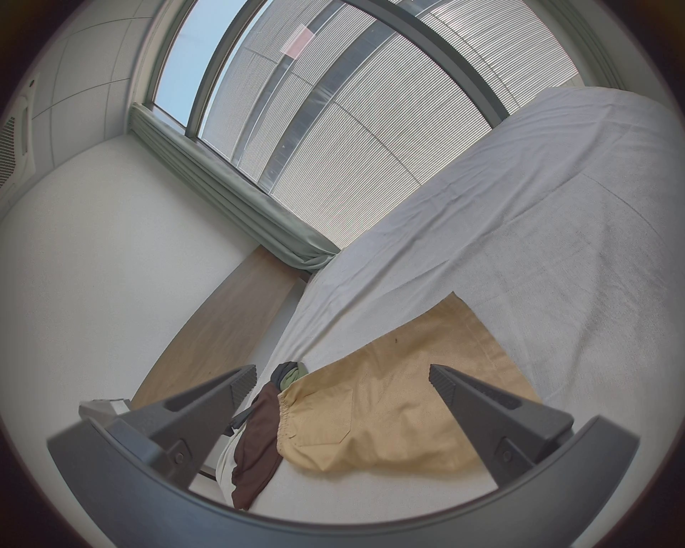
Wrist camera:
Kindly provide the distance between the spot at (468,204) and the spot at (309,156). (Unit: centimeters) 98.3 centimeters
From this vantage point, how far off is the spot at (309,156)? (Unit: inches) 40.5 inches
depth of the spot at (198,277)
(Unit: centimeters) 96.9 centimeters
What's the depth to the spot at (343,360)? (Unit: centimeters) 36.2 centimeters
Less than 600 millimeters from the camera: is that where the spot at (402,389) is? Yes
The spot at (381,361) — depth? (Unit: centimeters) 31.9 centimeters
